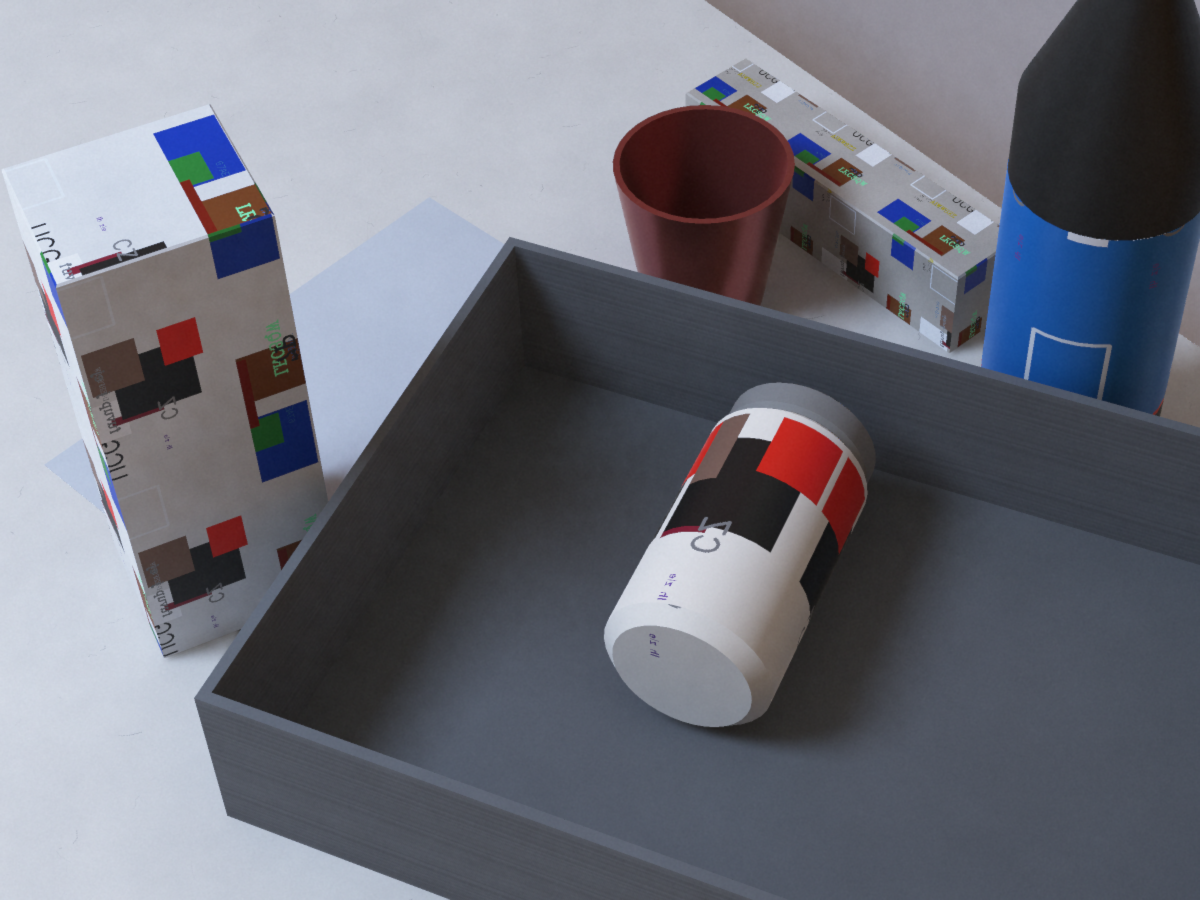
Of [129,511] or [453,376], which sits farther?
[453,376]

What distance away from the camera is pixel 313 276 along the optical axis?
1.043m

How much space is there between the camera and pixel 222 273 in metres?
0.771

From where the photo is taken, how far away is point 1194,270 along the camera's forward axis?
1.346 m

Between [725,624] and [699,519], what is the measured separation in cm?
5.0

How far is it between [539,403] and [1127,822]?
0.313 m

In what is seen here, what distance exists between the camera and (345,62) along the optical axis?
1.151 meters

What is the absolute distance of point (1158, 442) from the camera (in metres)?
0.866

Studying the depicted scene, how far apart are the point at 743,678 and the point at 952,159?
2.449 ft

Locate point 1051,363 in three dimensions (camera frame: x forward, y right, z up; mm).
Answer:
(875, 177, 34)

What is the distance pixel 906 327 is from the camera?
1.007 metres

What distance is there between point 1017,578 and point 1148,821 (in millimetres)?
121

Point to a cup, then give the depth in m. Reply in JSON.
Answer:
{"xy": [705, 183], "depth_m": 1.019}

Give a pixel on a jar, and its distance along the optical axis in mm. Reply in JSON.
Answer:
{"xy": [742, 557], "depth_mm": 829}

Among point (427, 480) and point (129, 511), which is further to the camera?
point (427, 480)

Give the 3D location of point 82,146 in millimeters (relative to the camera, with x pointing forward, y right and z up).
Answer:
(791, -183, 108)

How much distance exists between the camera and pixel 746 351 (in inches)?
36.51

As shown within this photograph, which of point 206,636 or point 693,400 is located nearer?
point 206,636

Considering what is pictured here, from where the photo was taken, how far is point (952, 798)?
0.833 metres
